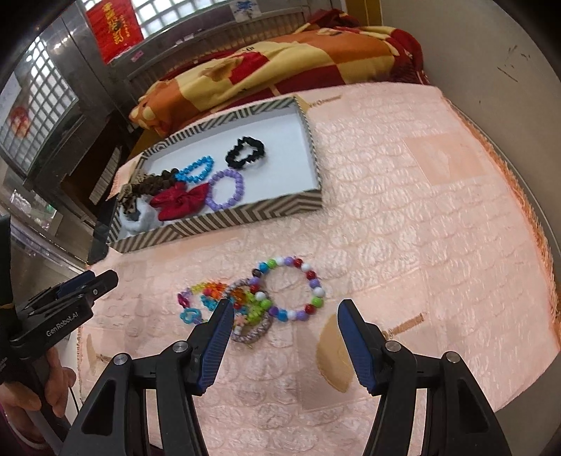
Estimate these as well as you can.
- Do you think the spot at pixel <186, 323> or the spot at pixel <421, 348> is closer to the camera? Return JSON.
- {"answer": "spot at pixel <421, 348>"}
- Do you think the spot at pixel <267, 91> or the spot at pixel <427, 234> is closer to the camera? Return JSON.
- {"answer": "spot at pixel <427, 234>"}
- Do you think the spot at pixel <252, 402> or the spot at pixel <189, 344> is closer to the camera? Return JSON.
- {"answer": "spot at pixel <189, 344>"}
